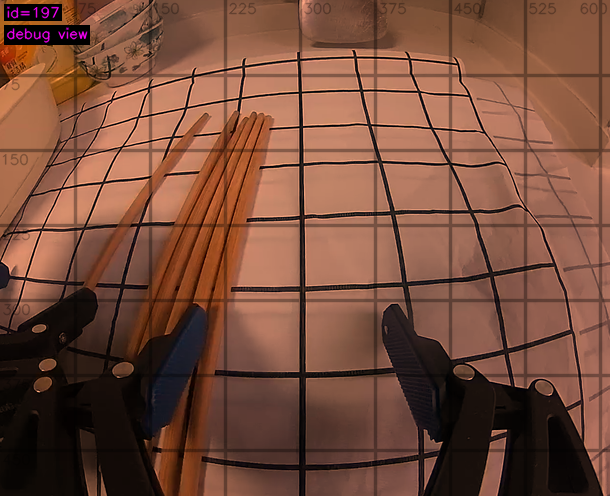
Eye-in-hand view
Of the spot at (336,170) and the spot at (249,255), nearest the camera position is the spot at (249,255).
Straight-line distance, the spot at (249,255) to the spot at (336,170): 0.071 metres.
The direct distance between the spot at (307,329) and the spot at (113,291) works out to 0.102 metres.
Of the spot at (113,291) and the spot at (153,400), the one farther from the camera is the spot at (113,291).
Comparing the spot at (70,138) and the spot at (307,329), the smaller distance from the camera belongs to the spot at (307,329).
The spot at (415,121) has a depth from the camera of 0.193 metres.
